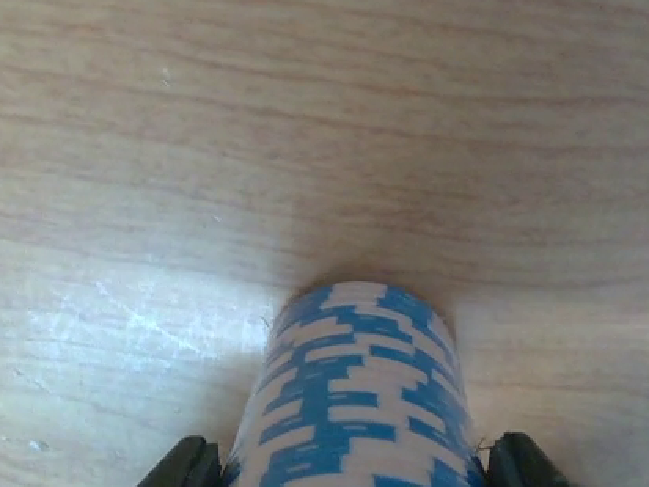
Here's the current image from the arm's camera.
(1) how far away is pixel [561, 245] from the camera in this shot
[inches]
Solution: 4.7
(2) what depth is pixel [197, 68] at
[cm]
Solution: 11.5
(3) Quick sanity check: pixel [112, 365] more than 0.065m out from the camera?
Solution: Yes
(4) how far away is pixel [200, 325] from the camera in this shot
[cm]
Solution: 13.1
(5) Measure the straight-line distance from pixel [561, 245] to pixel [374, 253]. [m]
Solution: 0.037
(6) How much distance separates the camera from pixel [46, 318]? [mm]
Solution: 134
